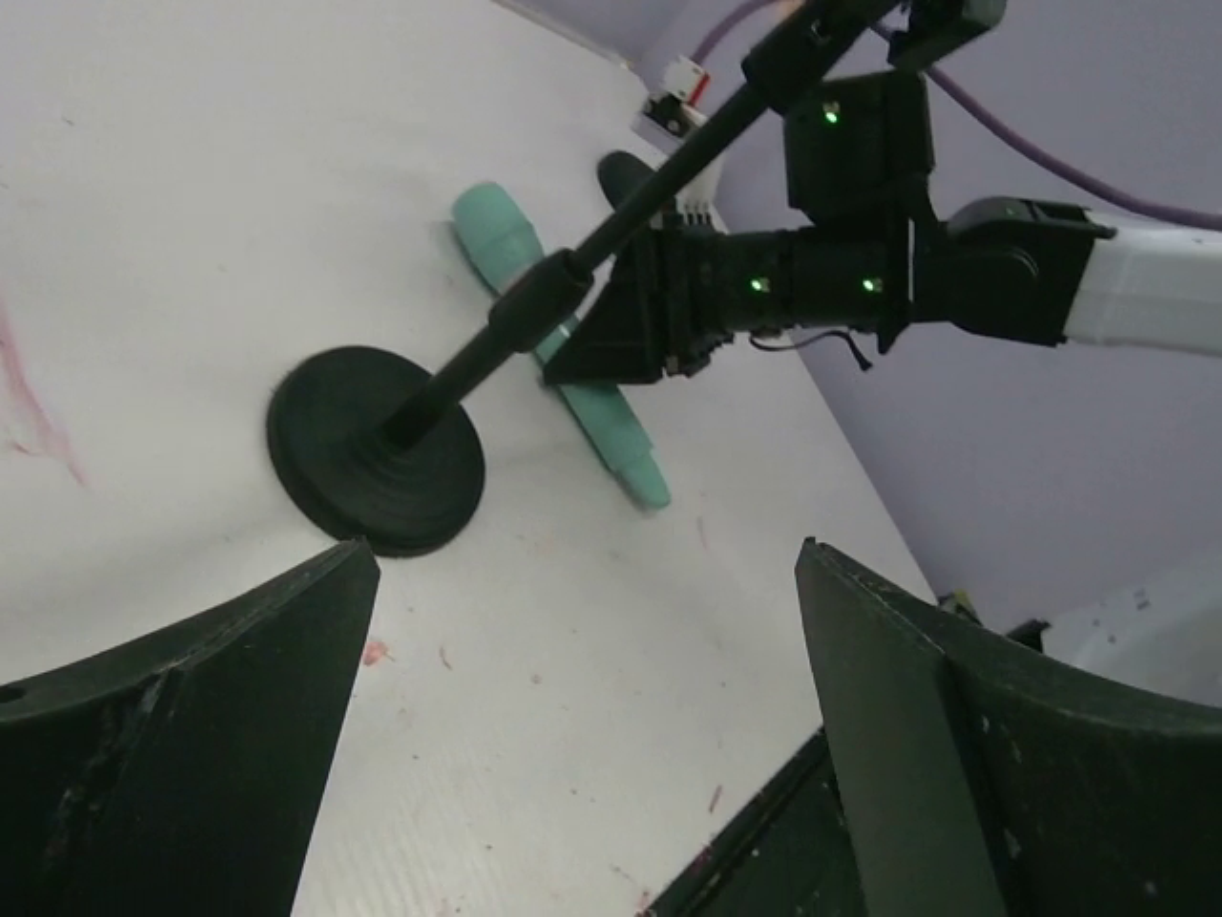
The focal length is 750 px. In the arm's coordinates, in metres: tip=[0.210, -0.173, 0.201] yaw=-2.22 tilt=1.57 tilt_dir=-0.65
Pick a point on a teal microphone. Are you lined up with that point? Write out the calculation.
Teal microphone: pixel (499, 230)
Going straight down, the gripper lands at: (244, 780)
Gap right in the image: about 0.039 m
Gap up in the image: about 0.328 m
Image right, in the arm's axes = (cos(yaw), sin(yaw)) = (cos(-2.22), sin(-2.22)) = (-0.605, -0.797)
Image up, in the arm's axes = (-sin(yaw), cos(yaw)) = (0.797, -0.605)
Move = gap right * image right + gap up * image up = 0.039 * (-0.605, -0.797) + 0.328 * (0.797, -0.605) = (0.238, -0.230) m
Goal = tip + move = (0.210, -0.173) + (0.238, -0.230) = (0.448, -0.403) m
Distance to move = sqrt(0.238^2 + (-0.230)^2) = 0.331 m
Lined up (within 0.02 m)? 0.331 >= 0.02, so no
